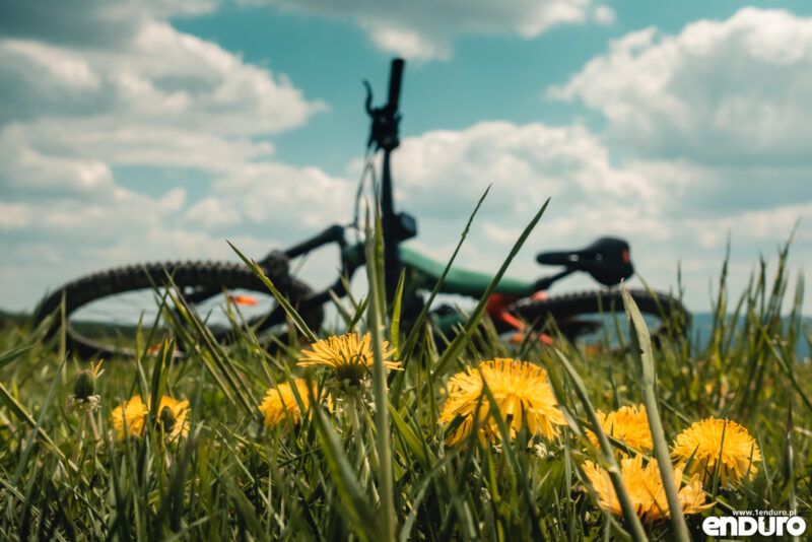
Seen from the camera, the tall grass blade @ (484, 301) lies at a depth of 344 mm.
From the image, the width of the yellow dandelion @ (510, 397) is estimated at 44 mm.
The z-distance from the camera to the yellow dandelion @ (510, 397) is 346 mm.
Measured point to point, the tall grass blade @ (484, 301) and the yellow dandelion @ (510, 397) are 40 mm apart.
